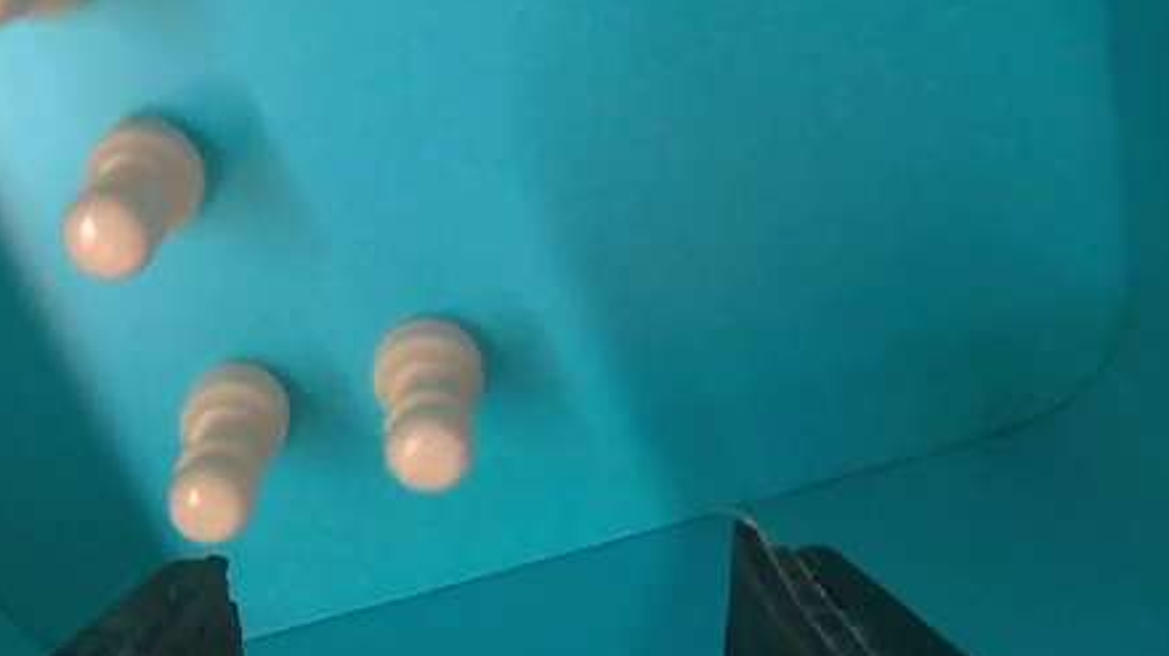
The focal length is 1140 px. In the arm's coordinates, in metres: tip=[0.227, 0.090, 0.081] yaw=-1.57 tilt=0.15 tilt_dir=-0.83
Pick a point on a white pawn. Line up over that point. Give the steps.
White pawn: pixel (429, 354)
Spot straight below the gripper: (457, 275)
Offset right in the image ≈ -0.004 m
Offset up in the image ≈ -0.010 m
Image right, in the arm's axes = (cos(yaw), sin(yaw)) = (cos(-1.57), sin(-1.57)) = (0.001, -1.000)
Image up, in the arm's axes = (-sin(yaw), cos(yaw)) = (1.000, 0.001)
Move = offset right × image right + offset up × image up = -0.004 × (0.001, -1.000) + (-0.010) × (1.000, 0.001) = (-0.010, 0.004) m
Target = tip + move = (0.227, 0.090) + (-0.010, 0.004) = (0.217, 0.094) m
Distance to move = √((-0.010)² + 0.004²) = 0.011 m
Lined up to begin with (within 0.02 m)? 0.011 < 0.02, so yes
